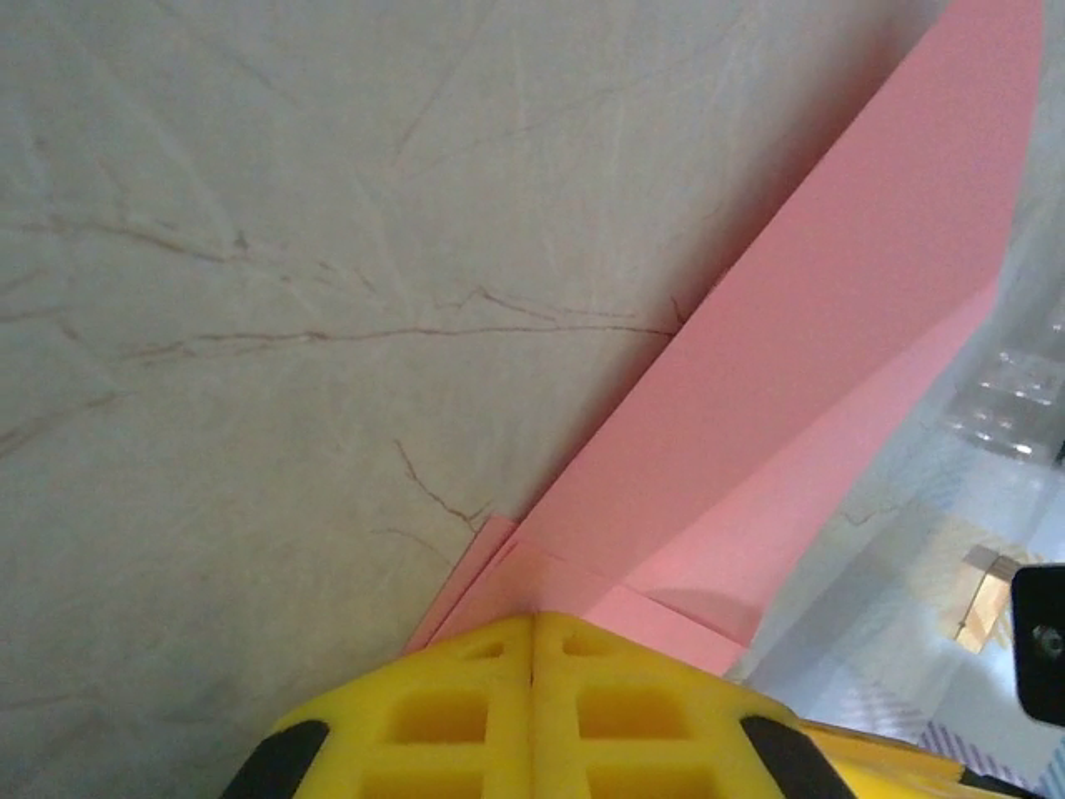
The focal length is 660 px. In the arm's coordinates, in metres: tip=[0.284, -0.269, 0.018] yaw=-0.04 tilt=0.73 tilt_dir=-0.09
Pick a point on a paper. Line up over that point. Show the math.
Paper: pixel (716, 473)
Where the gripper would land: (522, 643)
Gap right in the image ≈ 0.042 m
Gap up in the image ≈ 0.012 m
Image right, in the arm's axes = (cos(yaw), sin(yaw)) = (cos(-0.04), sin(-0.04)) = (0.999, -0.040)
Image up, in the arm's axes = (-sin(yaw), cos(yaw)) = (0.040, 0.999)
Move = gap right × image right + gap up × image up = 0.042 × (0.999, -0.040) + 0.012 × (0.040, 0.999) = (0.042, 0.010) m
New position = tip + move = (0.284, -0.269) + (0.042, 0.010) = (0.326, -0.259) m
Distance to move = √(0.042² + 0.010²) = 0.043 m
Lined up before moving (within 0.02 m)? 0.043 ≥ 0.02, so no
